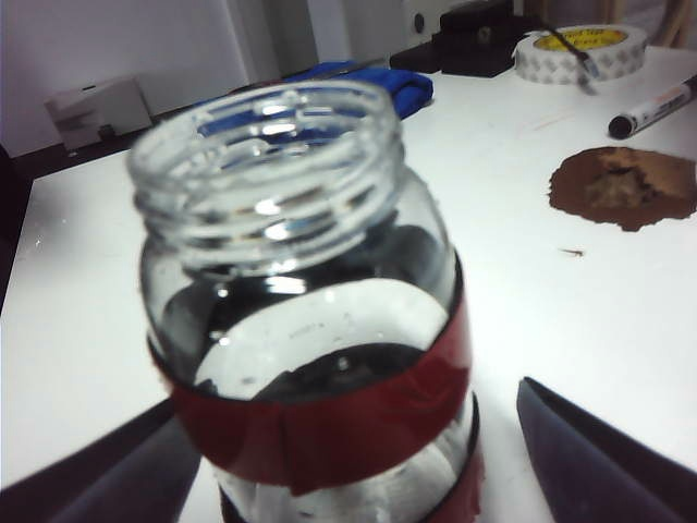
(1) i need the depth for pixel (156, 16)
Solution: 319 cm
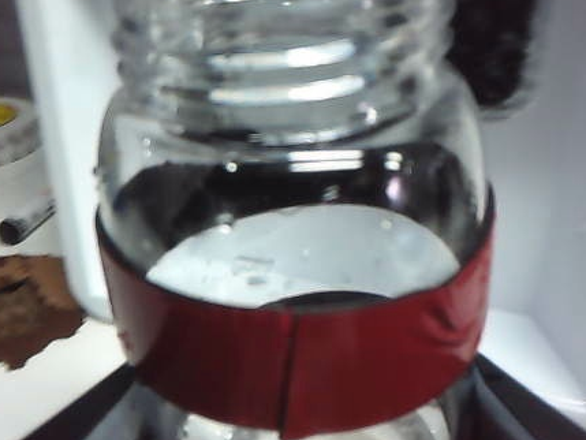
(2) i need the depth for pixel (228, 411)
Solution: 8 cm
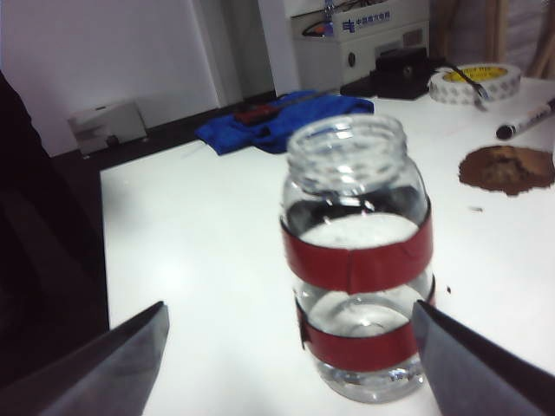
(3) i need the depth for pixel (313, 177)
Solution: 15 cm
